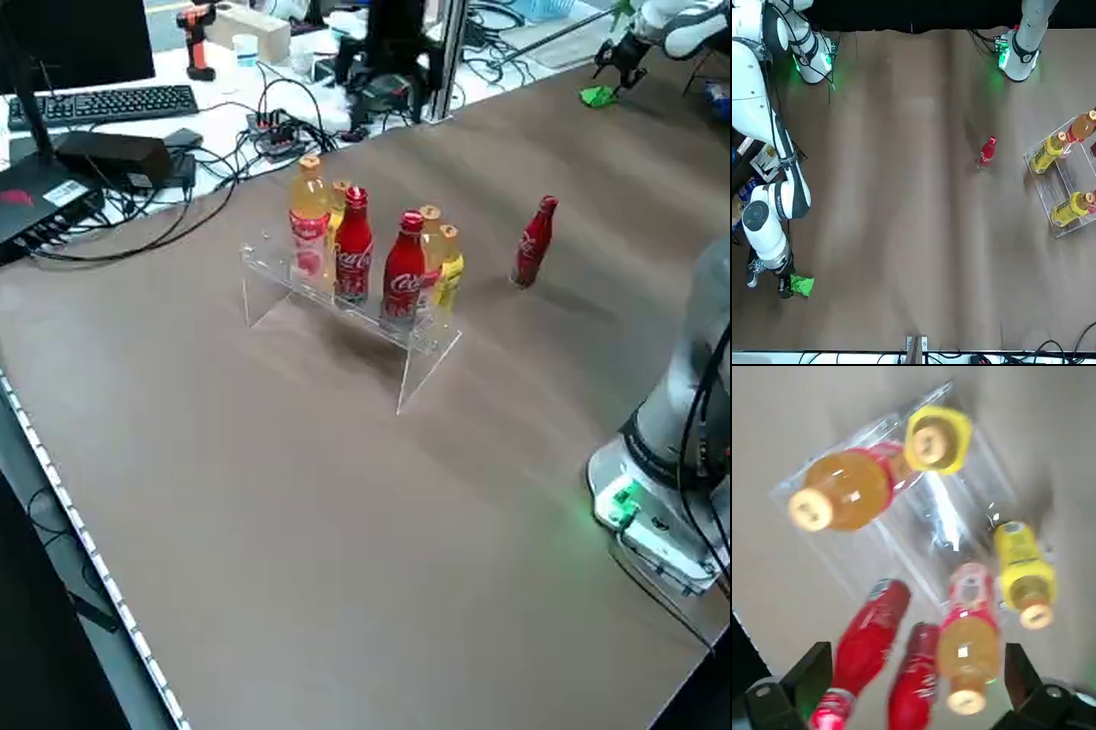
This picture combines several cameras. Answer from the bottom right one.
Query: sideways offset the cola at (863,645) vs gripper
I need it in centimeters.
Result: It comes to 6.2 cm left.
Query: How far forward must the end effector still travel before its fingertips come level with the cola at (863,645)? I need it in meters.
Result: It's 0.111 m.
